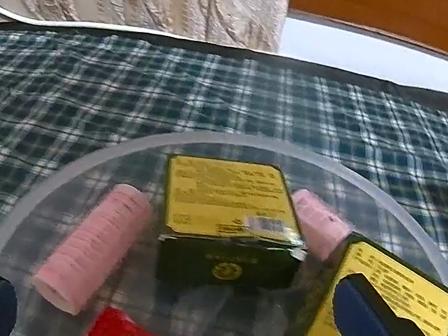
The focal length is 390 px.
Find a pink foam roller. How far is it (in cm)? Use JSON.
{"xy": [97, 246], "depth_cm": 17.3}
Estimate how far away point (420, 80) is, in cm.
39.1
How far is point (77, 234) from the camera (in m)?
0.175
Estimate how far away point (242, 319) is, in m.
0.170
